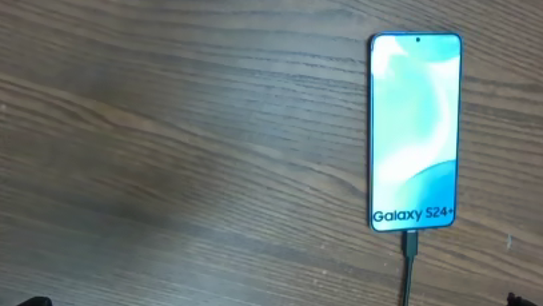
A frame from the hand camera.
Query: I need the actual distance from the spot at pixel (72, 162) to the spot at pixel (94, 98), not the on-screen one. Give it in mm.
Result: Approx. 50 mm
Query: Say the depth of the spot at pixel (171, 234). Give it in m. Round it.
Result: Approx. 0.33 m
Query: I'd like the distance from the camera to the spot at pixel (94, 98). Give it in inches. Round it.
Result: Approx. 12 in
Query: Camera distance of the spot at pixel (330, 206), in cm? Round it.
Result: Approx. 35 cm
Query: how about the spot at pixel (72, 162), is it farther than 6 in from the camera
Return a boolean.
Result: True
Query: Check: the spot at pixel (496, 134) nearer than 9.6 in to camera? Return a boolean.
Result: False
